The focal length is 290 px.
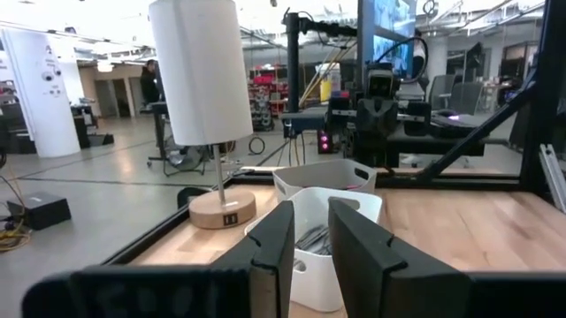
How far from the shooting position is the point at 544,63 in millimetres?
556

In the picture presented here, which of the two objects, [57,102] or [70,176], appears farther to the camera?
[57,102]

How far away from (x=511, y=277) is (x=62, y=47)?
22.671 feet

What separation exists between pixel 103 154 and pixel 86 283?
6.11m

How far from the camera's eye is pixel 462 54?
4544 millimetres

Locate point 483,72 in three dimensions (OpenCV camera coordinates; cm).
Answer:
(319.9, -143.9, 458.9)

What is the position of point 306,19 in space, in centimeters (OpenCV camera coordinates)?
(8.1, -55.2, 111.0)

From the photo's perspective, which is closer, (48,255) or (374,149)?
(374,149)

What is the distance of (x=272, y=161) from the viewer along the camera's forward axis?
4135 mm

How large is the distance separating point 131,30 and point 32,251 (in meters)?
4.44

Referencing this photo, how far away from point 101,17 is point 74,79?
1291mm

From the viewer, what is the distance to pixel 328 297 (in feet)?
1.06

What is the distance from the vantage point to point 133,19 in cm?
522.4

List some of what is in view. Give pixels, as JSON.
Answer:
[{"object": "person", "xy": [152, 83]}]

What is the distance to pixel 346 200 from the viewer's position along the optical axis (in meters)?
0.49

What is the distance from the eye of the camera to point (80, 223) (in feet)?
8.70

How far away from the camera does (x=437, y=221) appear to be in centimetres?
52.8

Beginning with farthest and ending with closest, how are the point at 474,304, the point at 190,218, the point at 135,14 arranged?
the point at 135,14, the point at 190,218, the point at 474,304
